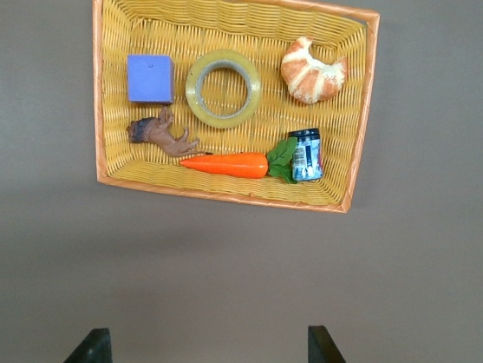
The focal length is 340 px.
### Determine which object is narrower in real life: the tape or the purple cube located at (150, 71).
the purple cube

### Going from the purple cube located at (150, 71) to the tape located at (222, 58), what are the camera-frame left/right, up/down and forward/back distances?
102 mm to the right; 23 mm up; 11 mm forward

### As the camera sees it, how much left or right, up or down, and forward or back does the brown basket located at (181, 29) need to travel to get to the purple cube located at (150, 71)?
38 mm to the left; 83 mm down; 43 mm back

